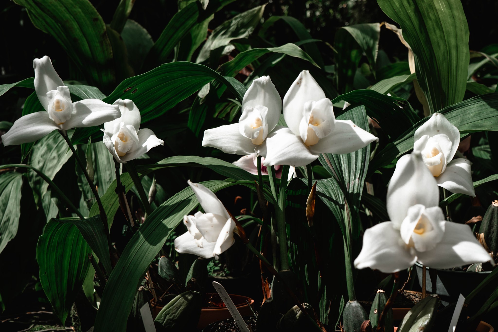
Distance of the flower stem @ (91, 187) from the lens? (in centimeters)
It's 54.0 cm away.
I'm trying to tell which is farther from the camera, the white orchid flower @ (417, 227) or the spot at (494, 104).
The spot at (494, 104) is farther.
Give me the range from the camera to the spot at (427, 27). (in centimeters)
Roughly 67.4 cm from the viewpoint.
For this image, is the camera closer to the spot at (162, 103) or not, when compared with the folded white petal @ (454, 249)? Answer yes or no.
No
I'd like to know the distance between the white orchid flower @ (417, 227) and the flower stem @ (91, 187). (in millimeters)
roughly 359 mm
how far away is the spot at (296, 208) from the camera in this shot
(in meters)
I'd say 0.616 m.
